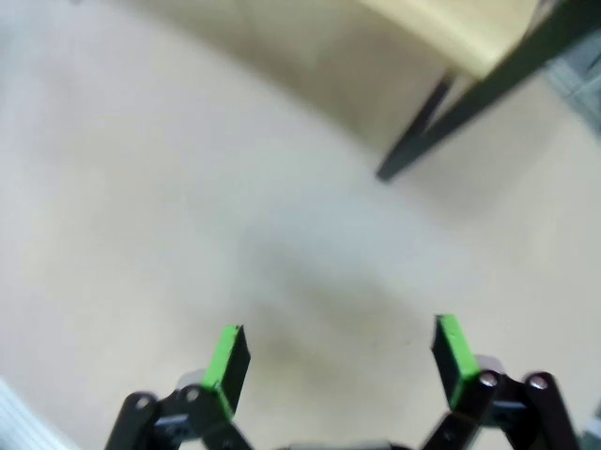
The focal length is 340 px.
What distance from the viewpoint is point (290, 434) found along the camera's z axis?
0.734 feet

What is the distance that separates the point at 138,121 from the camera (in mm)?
231

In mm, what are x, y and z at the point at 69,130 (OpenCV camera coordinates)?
(-186, -86, 230)

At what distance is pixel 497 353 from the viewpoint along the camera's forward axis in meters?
0.225

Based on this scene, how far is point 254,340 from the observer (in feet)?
0.740

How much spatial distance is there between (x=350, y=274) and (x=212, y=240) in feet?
0.315

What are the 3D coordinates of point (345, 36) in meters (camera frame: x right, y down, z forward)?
(0.040, -0.157, 0.236)

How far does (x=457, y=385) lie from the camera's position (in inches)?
3.62

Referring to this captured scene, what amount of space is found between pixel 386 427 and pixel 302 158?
0.208 meters

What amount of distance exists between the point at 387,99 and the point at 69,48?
0.287m

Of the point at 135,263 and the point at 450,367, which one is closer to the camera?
the point at 450,367

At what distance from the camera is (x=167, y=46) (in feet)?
0.770

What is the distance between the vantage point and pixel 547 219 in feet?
0.754

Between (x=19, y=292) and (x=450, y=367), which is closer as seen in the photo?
(x=450, y=367)

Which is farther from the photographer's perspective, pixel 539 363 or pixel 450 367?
pixel 539 363

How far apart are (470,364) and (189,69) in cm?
25.8

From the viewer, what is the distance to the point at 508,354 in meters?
0.225

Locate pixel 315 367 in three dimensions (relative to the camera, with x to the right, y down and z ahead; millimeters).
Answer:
(14, 92, 225)

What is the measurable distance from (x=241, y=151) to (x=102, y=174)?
0.109 meters

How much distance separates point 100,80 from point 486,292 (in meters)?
0.351

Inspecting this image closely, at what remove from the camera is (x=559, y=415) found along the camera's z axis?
0.062 meters
